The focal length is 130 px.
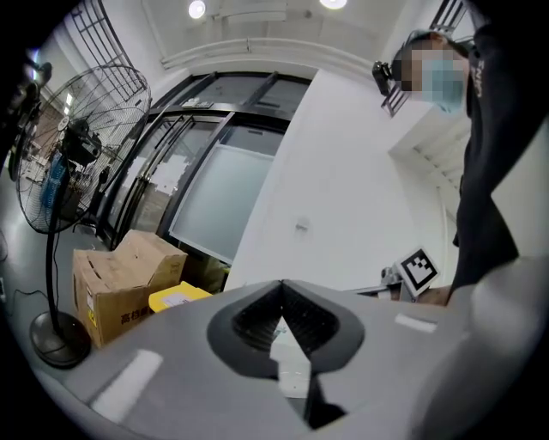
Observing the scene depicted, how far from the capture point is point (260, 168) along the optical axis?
138.0 cm

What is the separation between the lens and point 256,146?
4.986ft

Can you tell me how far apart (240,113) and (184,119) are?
96.9 centimetres

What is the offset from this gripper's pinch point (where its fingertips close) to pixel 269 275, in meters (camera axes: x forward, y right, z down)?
(0.709, -0.054, 0.320)

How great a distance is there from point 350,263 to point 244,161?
1.459 meters

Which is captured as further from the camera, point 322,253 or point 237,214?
point 237,214

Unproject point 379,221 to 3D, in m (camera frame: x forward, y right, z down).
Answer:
(0.955, 0.892, 0.018)

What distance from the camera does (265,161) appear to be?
140.6 centimetres

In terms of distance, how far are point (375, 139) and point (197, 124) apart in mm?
2459

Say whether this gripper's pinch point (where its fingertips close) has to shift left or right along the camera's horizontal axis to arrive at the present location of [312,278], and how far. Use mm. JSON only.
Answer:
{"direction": "right", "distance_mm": 238}

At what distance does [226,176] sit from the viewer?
4.417 ft

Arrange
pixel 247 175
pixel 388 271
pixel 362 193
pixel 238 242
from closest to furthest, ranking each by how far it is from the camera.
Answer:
pixel 388 271 → pixel 362 193 → pixel 238 242 → pixel 247 175

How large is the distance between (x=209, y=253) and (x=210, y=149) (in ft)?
3.986

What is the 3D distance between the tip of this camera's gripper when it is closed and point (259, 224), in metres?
0.770

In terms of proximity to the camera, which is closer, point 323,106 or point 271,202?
point 271,202

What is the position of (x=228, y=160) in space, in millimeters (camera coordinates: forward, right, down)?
(1401, -567, -694)

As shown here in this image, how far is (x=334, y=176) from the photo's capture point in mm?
1018

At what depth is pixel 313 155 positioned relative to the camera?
3.459 feet

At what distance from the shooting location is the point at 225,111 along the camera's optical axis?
1467 millimetres

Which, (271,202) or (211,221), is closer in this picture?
(271,202)

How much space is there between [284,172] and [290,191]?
0.558 ft

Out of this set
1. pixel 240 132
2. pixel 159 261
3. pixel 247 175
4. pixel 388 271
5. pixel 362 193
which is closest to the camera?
pixel 388 271

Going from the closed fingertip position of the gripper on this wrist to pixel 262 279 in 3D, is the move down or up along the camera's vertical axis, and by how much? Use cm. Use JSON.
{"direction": "down", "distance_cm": 34.8}

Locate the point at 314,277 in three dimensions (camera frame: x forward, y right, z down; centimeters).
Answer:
(83.1, 25.9, 39.9)

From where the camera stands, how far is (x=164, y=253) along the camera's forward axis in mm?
718

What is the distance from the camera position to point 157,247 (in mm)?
725

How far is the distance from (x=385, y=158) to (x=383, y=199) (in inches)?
22.27
